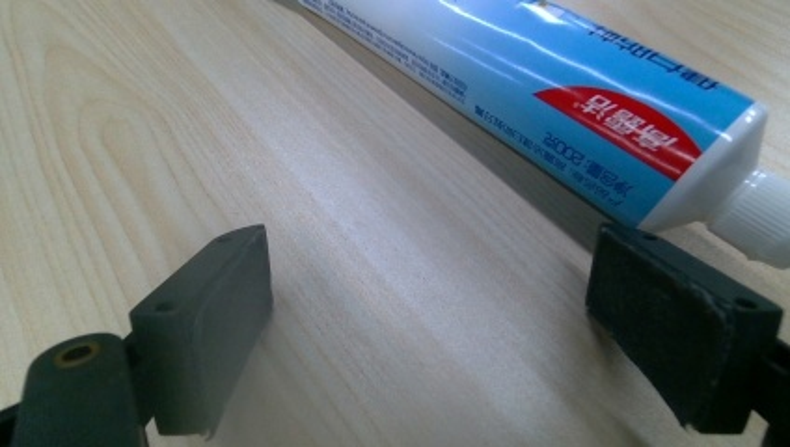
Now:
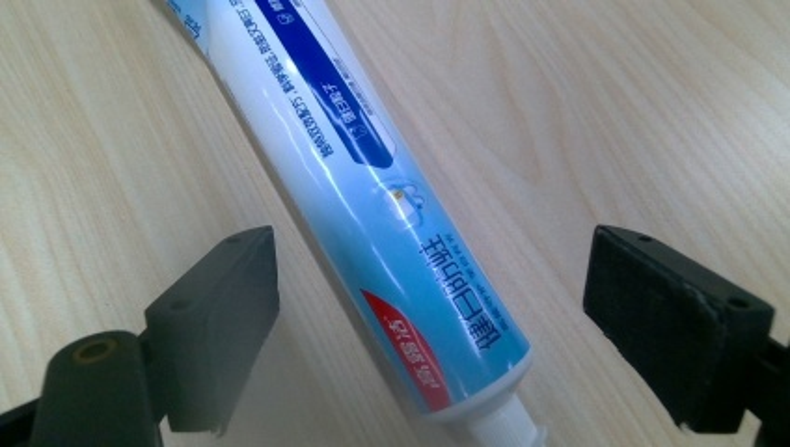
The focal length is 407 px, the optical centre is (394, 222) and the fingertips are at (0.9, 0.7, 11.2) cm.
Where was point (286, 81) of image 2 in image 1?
out of view
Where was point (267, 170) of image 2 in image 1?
[380, 75]
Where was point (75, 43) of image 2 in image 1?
[179, 20]
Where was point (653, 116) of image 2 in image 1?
out of view
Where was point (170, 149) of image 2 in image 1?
[279, 77]
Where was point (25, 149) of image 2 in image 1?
[138, 98]
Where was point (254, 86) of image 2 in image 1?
out of view
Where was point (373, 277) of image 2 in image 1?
[545, 74]
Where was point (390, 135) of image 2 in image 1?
out of view
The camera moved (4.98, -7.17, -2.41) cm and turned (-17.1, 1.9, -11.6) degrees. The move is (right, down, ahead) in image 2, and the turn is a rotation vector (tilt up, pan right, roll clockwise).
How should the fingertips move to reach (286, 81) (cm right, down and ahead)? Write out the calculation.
Same point in image 1: out of view, so can't triangulate
Depth by eye ≈ 12.3 cm
Right of the camera = (x - centre x) × depth / focal length = (286 - 394) × 12.3 / 407 = -3.3 cm
Down from the camera = (y - centre y) × depth / focal length = (81 - 222) × 12.3 / 407 = -4.3 cm
Offset = (right, down, depth) - fingertips = (-3.3, -4.3, 12.3) - (0.9, 0.7, 11.2) = (-4.2, -5.0, 1.1) cm
Would the fingertips close on that exact spot? no
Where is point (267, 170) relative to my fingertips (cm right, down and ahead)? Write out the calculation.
Same point in image 1: (380, 75)
Lens distortion: small
With the camera's turn undone = (380, 75) rotated by (17.1, -1.9, 11.6) degrees = (412, -85)
Shift in y = -85 - 170 = -255 px
Pixels from centre = -85 - 222 = -307 px
Depth = (focal length × move down - pixels from centre × move ahead) / shift = (407 × (-7.17) - (-307) × (-2.41)) / (-255) = (-2918.19 - 739.87) / (-255) = -3658.06 / (-255) = 14.3 cm
Right of the camera = (x - centre x) × depth / focal length = (267 - 394) × 14.3 / 407 = -4.5 cm
Down from the camera = (y - centre y) × depth / focal length = (170 - 222) × 14.3 / 407 = -1.8 cm
Offset = (right, down, depth) - fingertips = (-4.5, -1.8, 14.3) - (0.9, 0.7, 11.2) = (-5.4, -2.5, 3.1) cm
Would the fingertips close on that exact spot? no
